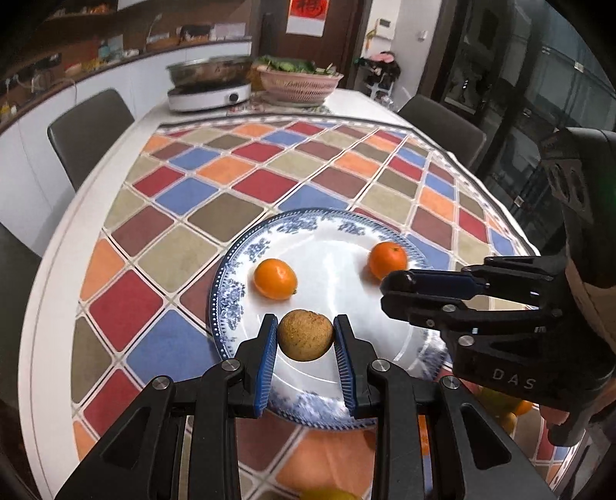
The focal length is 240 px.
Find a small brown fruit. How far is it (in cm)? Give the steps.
Pixel: (304, 332)
Edges: (277, 331), (332, 341)
Size in pixels = sqrt((332 - 277)^2 + (341 - 331)^2) = 56 px
Physical size ≈ 2.6 cm
Distance from the camera = focal length * physical size / size in pixels = 240 * 2.6 / 56 = 11.1 cm
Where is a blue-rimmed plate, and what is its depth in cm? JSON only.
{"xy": [326, 245], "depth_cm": 24.1}
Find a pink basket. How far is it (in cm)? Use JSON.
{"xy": [287, 87], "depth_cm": 49.1}
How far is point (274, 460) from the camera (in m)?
0.12
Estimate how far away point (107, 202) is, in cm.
25.2
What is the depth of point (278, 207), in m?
0.28
